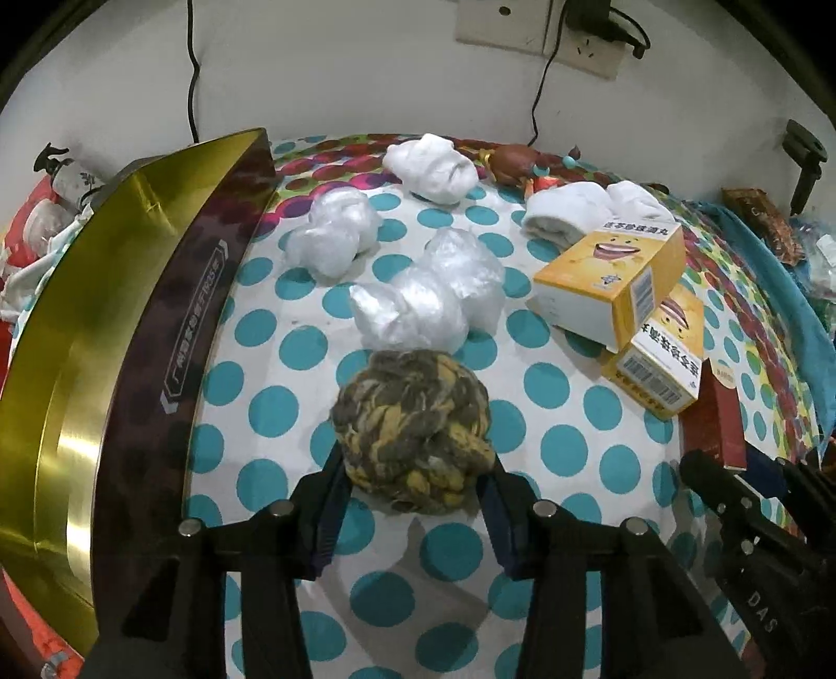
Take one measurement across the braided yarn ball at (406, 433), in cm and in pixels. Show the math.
True span ≈ 4.5 cm
Edges: (337, 444), (490, 420)
Apparent span = √((490 − 337)² + (444 − 420)²) = 155 px
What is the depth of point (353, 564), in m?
0.104
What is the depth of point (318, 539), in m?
0.069
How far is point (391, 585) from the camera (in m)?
0.100
